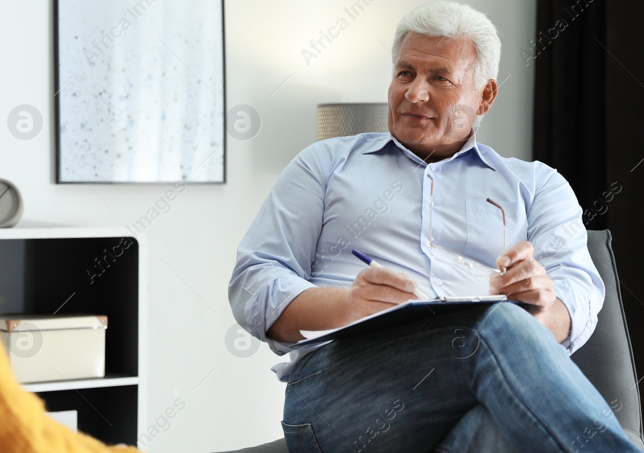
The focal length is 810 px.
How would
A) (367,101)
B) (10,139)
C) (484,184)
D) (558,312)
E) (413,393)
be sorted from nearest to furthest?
(413,393) < (558,312) < (484,184) < (10,139) < (367,101)

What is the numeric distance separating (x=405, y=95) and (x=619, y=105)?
4.12 feet

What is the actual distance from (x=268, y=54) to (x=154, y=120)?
1.51 feet

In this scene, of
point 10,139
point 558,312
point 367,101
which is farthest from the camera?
point 367,101

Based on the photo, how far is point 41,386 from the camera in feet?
6.60

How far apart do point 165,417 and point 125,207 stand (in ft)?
2.24

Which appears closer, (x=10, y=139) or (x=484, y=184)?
(x=484, y=184)

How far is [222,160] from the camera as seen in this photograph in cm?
270

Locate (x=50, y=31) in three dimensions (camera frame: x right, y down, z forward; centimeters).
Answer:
(-82, -59, 247)

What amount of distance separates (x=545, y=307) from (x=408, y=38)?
0.72 m

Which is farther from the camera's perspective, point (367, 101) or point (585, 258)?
point (367, 101)

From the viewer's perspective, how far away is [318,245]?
1.63 m

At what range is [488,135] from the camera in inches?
122

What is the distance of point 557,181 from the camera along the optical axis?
67.9 inches

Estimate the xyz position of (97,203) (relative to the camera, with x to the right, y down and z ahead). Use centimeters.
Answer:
(-70, -7, 254)

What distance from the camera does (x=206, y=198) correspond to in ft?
8.82

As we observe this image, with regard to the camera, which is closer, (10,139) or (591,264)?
(591,264)

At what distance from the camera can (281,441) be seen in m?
1.54

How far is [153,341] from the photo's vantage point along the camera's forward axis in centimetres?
259

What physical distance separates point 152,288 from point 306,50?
3.20ft

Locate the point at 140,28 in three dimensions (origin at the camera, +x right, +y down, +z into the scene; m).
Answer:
(-0.57, -0.63, 2.57)

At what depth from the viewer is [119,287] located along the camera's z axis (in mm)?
2256

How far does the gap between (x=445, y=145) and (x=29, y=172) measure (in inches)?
52.7
